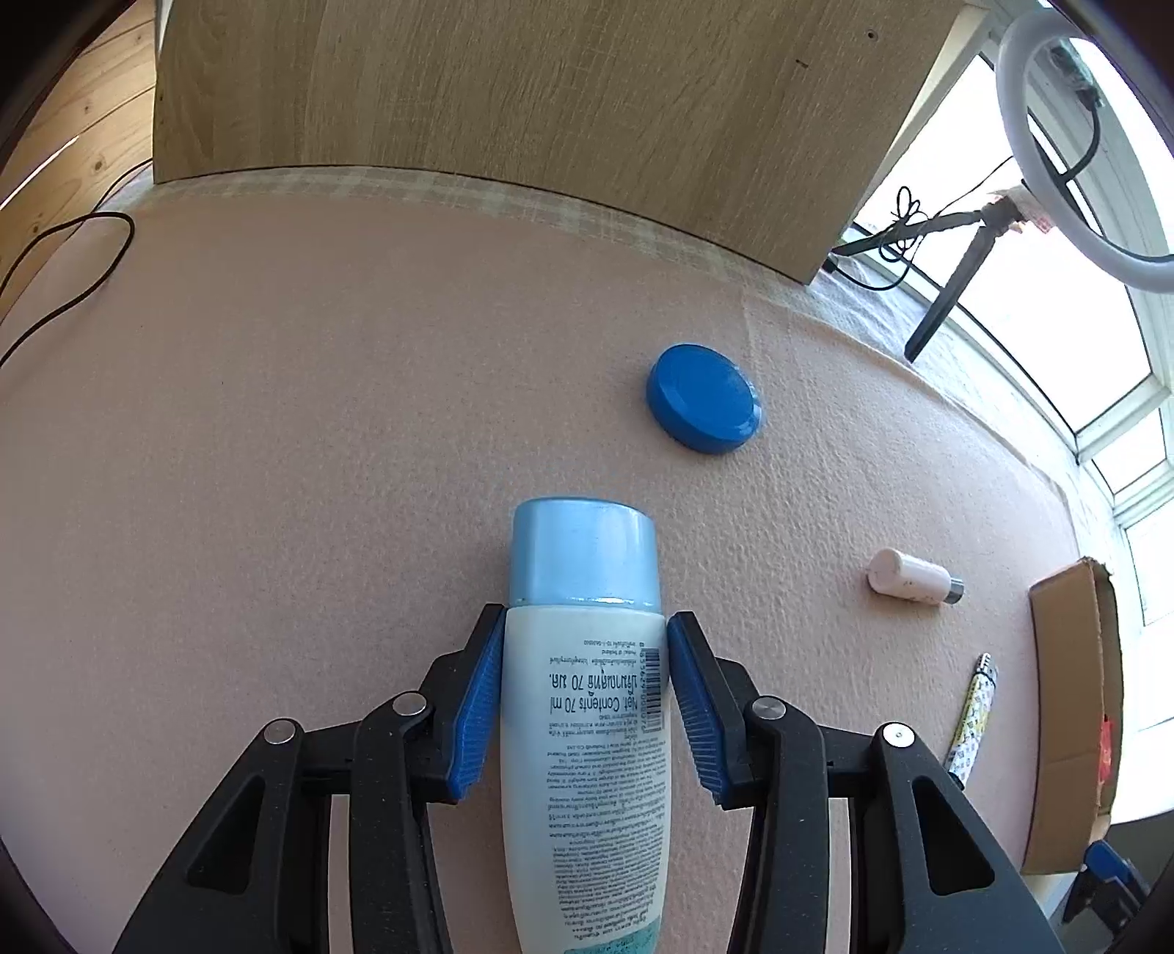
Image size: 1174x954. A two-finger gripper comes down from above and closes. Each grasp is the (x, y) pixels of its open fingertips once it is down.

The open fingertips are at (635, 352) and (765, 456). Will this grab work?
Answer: Yes

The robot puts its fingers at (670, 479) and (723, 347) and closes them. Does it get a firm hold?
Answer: Yes

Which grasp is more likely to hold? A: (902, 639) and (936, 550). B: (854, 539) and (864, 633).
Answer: A

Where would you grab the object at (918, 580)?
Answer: [[912, 536], [915, 649]]

